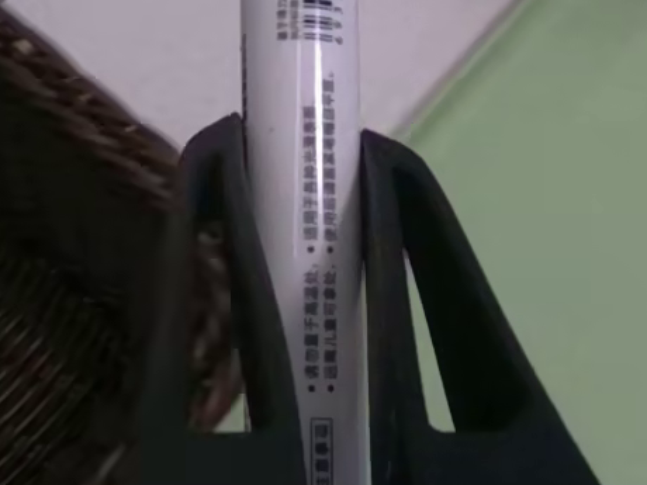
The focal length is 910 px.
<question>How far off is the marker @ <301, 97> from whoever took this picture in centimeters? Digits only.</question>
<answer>11.2</answer>
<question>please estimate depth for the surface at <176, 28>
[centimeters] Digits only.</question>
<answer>36.4</answer>
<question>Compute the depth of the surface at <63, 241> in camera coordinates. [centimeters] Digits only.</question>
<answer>28.9</answer>
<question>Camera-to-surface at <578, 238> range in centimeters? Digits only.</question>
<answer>33.4</answer>
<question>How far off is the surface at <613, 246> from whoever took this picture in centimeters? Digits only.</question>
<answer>33.4</answer>
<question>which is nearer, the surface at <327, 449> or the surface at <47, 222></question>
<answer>surface at <327, 449></answer>
